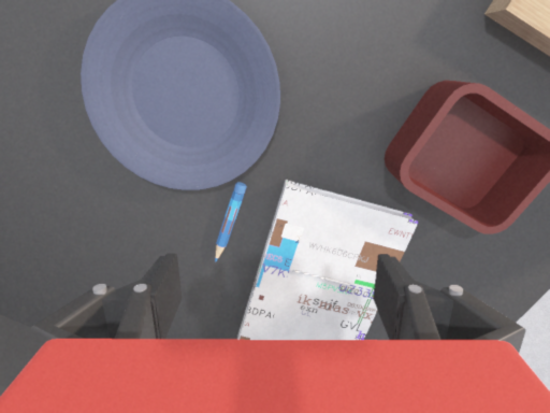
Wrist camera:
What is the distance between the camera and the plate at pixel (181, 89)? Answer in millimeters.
333 mm

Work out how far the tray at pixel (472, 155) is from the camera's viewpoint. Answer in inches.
14.0 in

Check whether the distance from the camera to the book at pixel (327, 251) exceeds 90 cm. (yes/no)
no

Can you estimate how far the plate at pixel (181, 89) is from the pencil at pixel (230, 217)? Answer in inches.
5.1 in

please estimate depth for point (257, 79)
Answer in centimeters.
32.1 cm

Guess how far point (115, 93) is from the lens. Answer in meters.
0.328 m

